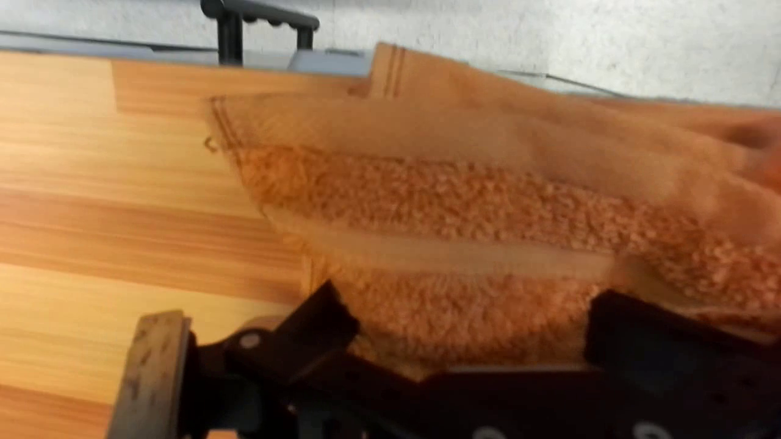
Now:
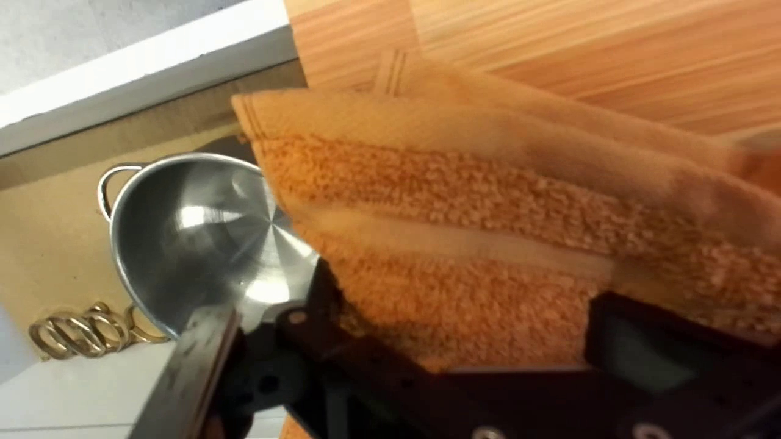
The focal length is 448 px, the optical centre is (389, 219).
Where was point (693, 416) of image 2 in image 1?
on the gripper
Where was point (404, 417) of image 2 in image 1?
on the gripper
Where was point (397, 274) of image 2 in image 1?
moved
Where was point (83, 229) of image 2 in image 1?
out of view
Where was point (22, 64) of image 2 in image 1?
out of view
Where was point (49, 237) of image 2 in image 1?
out of view
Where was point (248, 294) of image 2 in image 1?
out of view
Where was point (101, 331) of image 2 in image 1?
out of view
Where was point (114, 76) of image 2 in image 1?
out of view
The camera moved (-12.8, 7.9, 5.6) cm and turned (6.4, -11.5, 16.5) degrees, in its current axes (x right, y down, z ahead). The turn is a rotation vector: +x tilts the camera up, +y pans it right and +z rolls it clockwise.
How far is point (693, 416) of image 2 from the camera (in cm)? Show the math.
Same point in image 1: it moves with the camera, so can't triangulate
Estimated depth ≈ 7.2 cm
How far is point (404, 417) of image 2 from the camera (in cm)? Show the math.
Same point in image 1: it moves with the camera, so can't triangulate
Estimated depth ≈ 7.5 cm
